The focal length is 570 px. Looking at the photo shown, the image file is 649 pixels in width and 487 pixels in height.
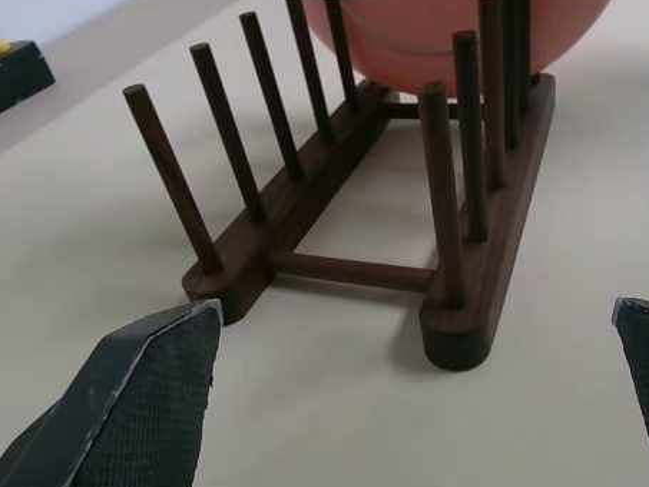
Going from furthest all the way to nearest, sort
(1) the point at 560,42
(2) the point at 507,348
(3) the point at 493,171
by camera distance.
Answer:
(1) the point at 560,42, (3) the point at 493,171, (2) the point at 507,348

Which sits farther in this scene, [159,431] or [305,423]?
[305,423]

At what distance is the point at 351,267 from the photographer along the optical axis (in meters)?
0.231

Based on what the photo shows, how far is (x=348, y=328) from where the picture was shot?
0.218 meters

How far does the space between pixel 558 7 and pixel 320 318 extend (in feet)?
0.626

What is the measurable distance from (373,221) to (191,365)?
0.193 meters

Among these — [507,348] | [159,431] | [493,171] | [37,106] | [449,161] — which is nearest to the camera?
[159,431]

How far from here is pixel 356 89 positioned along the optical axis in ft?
1.129

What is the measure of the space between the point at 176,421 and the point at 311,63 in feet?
0.804

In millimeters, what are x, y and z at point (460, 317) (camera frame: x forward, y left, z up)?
(187, -46, -25)

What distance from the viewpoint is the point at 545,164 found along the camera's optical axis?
28.3cm

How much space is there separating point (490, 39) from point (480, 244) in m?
0.076

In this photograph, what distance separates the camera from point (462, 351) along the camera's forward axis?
0.605ft

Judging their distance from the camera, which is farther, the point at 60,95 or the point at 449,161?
the point at 60,95

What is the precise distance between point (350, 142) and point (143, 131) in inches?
5.61

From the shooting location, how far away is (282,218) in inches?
10.51

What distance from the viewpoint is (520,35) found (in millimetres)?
258

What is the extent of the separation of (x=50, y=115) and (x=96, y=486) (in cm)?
51.8

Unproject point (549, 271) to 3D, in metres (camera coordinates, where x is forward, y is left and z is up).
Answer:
(0.220, -0.090, -0.011)

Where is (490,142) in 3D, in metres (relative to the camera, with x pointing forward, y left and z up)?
(0.234, -0.069, 0.042)

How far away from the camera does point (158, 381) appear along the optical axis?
77 millimetres

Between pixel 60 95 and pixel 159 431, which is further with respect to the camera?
pixel 60 95

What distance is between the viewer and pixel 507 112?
0.256 m
